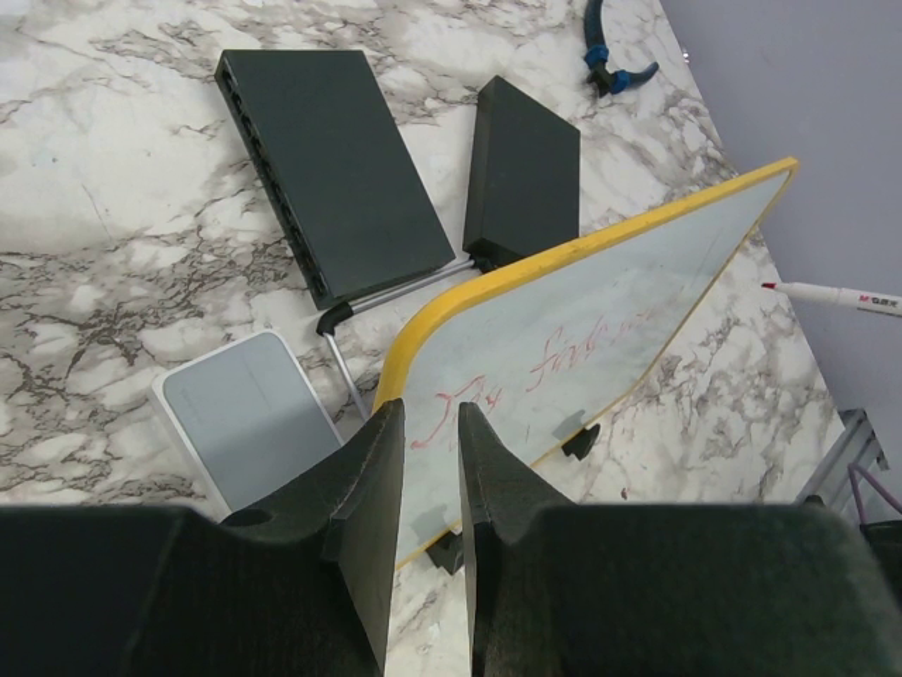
- If I nudge the gripper to the left, will it move away from the whiteboard located at x=634, y=282?
- Yes
- In which horizontal direction in the image must the marker located at x=843, y=296 be moved to line up with the gripper?
- Left
- Would a 20 centimetres forward shift leave the gripper's fingertips beyond the marker located at x=843, y=296?
- Yes
